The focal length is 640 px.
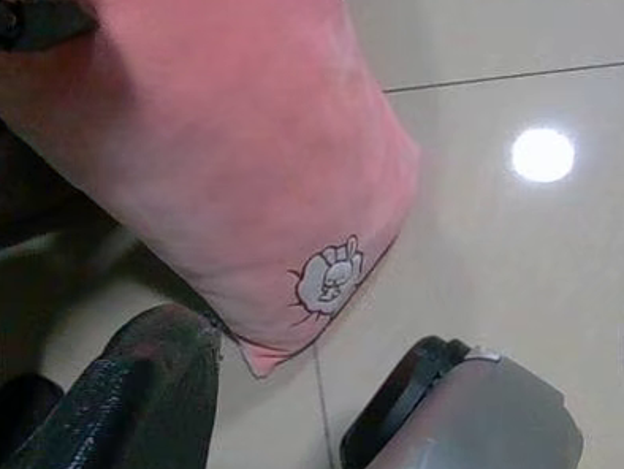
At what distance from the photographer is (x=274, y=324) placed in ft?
1.657

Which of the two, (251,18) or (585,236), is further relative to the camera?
(585,236)

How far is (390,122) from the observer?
53.7 centimetres

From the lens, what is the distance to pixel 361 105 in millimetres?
455

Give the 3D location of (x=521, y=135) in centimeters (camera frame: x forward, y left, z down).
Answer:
(62.9, -20.7, -9.7)

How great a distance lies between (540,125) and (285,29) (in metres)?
0.361

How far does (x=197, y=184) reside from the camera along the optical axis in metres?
0.371

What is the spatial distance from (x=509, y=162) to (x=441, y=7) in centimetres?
19.5

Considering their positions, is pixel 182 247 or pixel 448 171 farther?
pixel 448 171

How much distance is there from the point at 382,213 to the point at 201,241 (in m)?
0.178

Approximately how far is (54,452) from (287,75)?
32.9 cm

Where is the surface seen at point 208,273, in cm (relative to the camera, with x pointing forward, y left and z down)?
(43.7, 6.8, 2.7)

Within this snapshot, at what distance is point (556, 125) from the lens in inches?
24.87

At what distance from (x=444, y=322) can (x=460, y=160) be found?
163 mm

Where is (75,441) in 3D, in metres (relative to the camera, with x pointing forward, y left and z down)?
(0.064, 0.023, 0.020)

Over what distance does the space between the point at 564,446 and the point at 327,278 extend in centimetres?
30.6

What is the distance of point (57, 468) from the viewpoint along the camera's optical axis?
62 mm

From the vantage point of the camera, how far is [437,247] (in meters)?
0.587

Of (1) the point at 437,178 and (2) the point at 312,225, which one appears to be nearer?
(2) the point at 312,225

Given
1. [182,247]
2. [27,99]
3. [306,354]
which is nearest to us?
[27,99]

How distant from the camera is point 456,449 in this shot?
17.2cm

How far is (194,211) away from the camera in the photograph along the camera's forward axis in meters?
0.384

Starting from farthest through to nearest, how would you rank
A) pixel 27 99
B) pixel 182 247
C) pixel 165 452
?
pixel 182 247 > pixel 27 99 > pixel 165 452
